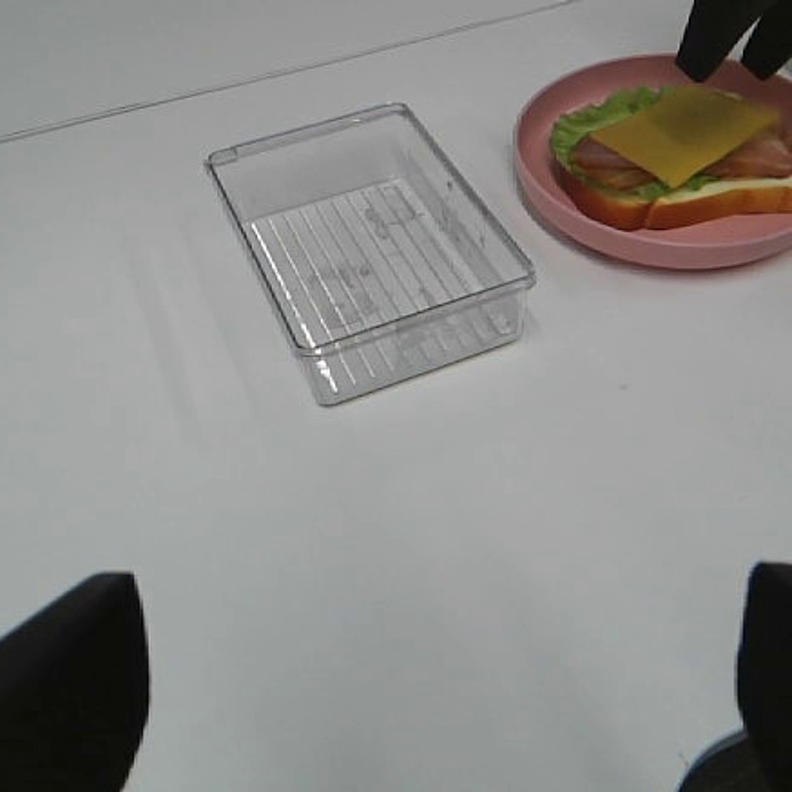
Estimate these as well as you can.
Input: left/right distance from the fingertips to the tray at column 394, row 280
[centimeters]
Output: Left 2.2cm
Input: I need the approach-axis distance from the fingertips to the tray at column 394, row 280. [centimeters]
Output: 43.1cm
